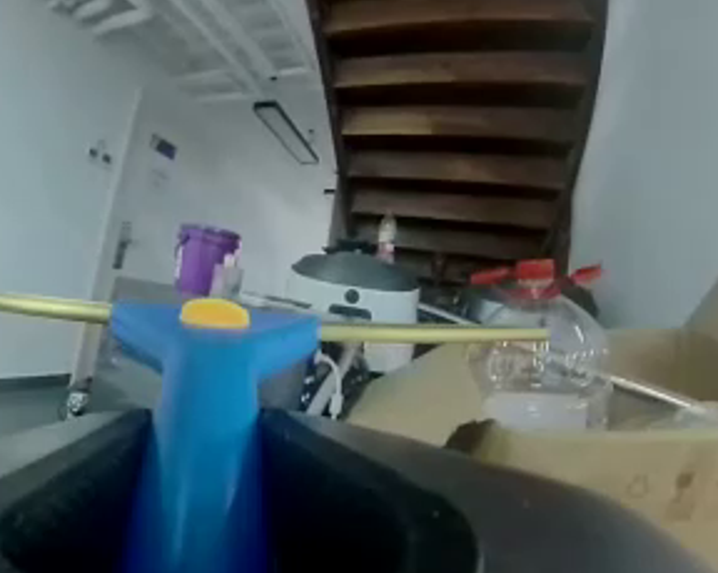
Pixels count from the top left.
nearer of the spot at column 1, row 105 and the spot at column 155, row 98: the spot at column 1, row 105
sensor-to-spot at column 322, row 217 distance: 17.9 feet
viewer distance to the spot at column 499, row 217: 7.4 feet
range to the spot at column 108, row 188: 6.4 feet
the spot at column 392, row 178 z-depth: 7.2 feet
